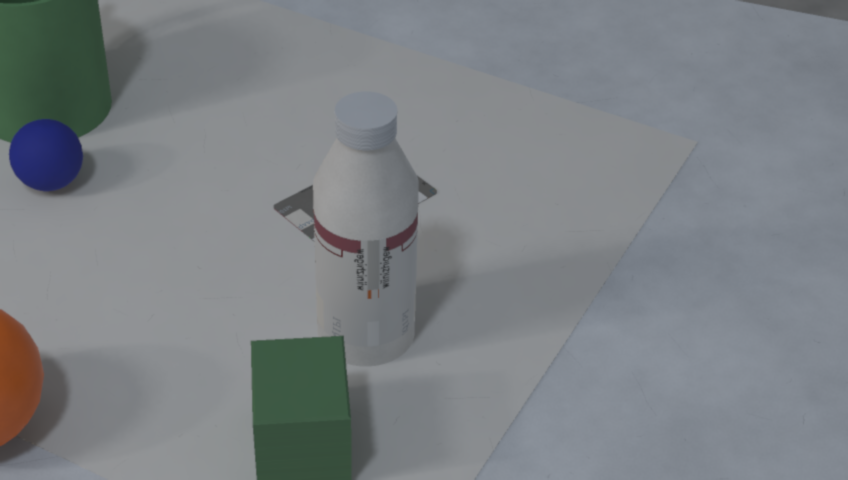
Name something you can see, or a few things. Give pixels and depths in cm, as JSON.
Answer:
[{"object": "bottle", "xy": [366, 233], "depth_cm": 74.1}, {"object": "ball", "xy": [46, 155], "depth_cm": 87.6}]

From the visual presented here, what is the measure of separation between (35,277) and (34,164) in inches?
2.80

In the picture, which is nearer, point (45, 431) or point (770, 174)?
point (45, 431)

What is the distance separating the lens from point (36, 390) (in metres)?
0.74

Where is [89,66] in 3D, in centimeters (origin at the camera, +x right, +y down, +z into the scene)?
(-20.4, -10.6, 92.5)

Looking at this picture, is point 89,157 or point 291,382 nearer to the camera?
point 291,382

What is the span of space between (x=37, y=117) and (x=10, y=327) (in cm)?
22.8

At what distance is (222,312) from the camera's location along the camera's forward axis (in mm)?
831

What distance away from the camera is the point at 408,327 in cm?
80.2

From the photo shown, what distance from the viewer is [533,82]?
100.4cm

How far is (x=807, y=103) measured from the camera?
0.99m

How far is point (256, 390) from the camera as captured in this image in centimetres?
72.2

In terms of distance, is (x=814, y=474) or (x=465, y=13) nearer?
(x=814, y=474)

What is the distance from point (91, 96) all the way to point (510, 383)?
0.33 meters

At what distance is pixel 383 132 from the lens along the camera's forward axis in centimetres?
71.8

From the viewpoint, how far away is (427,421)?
2.541 ft

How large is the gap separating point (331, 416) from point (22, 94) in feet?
1.08

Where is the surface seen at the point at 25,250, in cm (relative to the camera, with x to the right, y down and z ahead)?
(-22.8, 0.6, 86.5)
